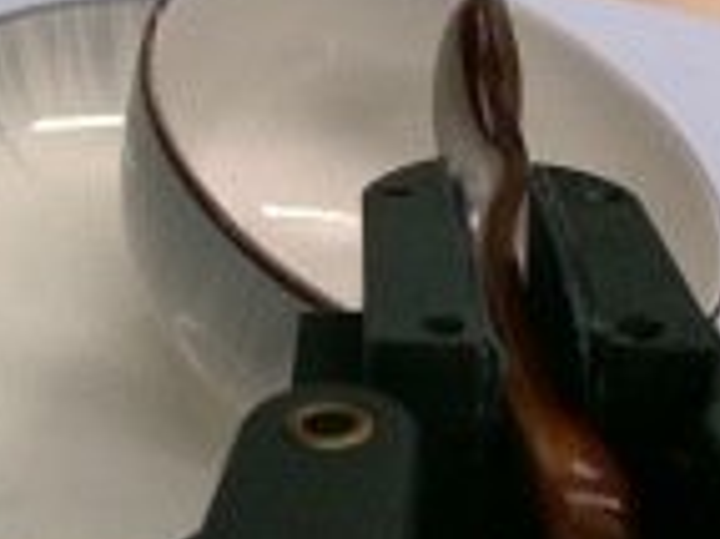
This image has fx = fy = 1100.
Operator: what is distance of the white ceramic bowl at [324, 113] to the camera
Answer in a sentence.
Robot: I'd estimate 24.4 cm.
